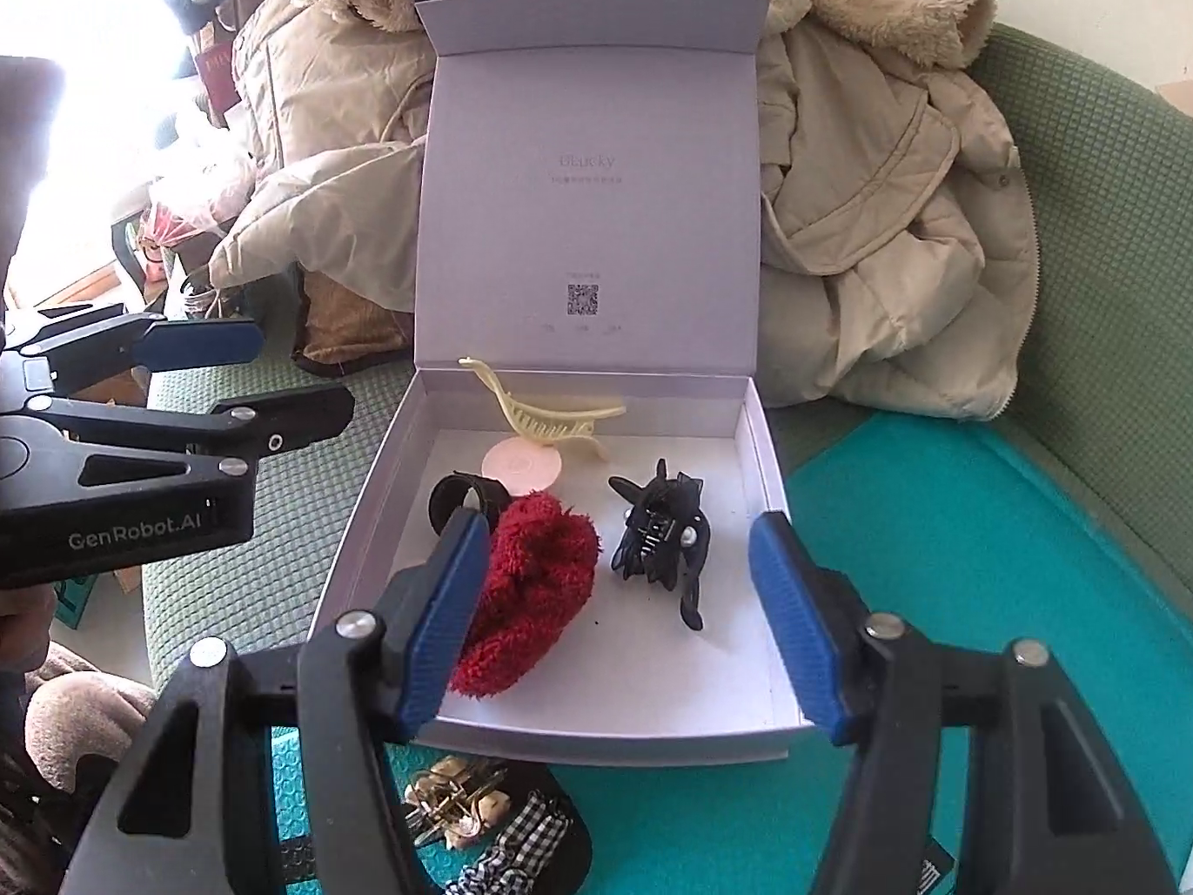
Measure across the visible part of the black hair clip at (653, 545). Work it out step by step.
Real size ≈ 5.0 cm
Endpoints: (618, 546), (709, 544)
Apparent size = √((709 − 618)² + (546 − 544)²) = 91 px
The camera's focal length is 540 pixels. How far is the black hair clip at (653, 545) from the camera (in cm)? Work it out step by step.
Distance = focal length × real size / apparent size = 540 × 5.0 / 91 = 29.7 cm
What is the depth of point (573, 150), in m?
0.328
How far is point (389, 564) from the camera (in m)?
0.283
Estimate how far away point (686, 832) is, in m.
0.181
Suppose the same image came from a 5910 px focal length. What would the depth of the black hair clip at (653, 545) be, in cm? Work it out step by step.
Distance = focal length × real size / apparent size = 5910 × 5.0 / 91 = 324.7 cm
